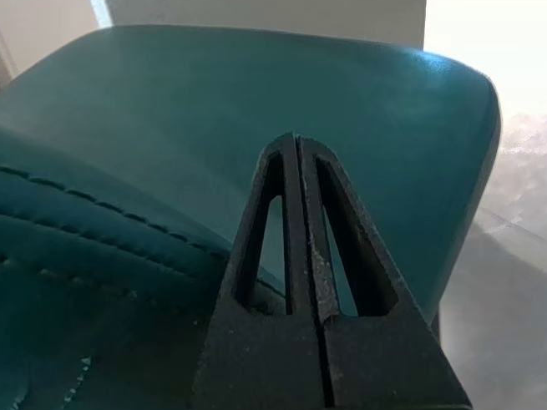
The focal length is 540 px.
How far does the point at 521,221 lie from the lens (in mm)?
1102

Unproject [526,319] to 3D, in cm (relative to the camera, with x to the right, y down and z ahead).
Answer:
(43.2, 19.4, 94.0)

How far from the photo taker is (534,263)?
1.023 metres

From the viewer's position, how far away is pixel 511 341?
0.913 meters

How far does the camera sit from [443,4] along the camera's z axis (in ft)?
6.135

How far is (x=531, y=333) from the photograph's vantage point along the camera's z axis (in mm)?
921

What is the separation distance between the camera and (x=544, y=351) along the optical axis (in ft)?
2.931

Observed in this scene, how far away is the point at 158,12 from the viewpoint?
0.668 metres

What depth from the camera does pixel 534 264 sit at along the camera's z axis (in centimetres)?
102.3

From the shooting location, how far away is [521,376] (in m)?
0.868
